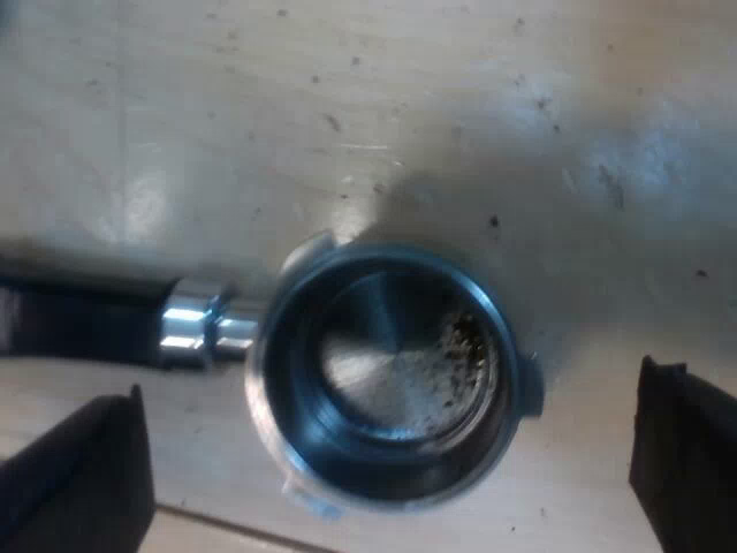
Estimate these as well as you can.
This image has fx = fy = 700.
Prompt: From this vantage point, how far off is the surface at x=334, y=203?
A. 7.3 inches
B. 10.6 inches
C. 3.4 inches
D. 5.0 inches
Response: A

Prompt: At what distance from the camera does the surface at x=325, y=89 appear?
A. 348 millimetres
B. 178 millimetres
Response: B

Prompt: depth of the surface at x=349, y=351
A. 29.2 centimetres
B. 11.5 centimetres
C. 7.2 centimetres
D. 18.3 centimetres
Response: D

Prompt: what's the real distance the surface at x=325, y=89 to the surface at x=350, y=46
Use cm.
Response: 1.2 centimetres

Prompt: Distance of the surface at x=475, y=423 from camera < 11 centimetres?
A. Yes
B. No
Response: B

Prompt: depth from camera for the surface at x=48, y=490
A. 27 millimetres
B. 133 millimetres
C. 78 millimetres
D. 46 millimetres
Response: C

